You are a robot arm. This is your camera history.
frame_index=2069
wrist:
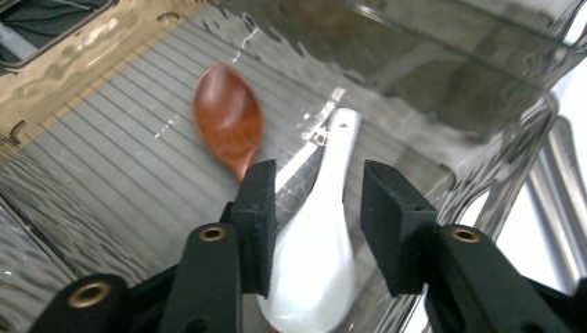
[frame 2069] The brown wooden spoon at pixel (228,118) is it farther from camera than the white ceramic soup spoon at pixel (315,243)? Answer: yes
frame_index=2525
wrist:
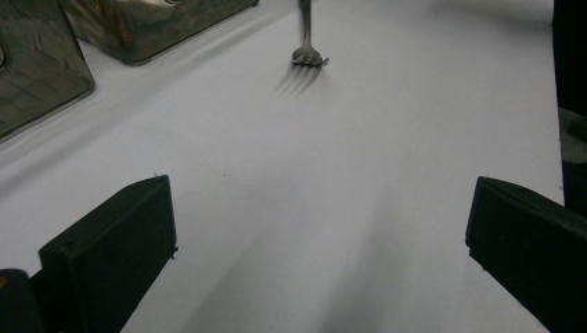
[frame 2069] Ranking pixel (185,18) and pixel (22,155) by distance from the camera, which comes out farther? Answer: pixel (185,18)
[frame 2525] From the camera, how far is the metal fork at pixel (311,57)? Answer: 23.1 centimeters
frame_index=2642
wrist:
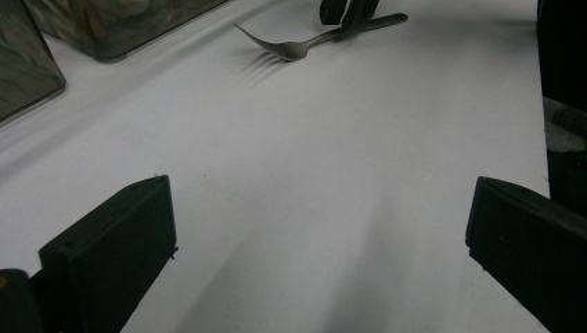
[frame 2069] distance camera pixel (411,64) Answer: 15.1 centimeters
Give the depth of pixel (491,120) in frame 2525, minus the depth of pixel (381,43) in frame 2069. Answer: 6.3 centimeters
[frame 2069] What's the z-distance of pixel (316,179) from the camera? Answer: 17.1 centimeters
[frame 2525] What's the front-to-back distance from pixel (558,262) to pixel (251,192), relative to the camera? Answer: 9.0 centimeters
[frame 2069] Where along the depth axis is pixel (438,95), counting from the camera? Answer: 16.0 centimeters
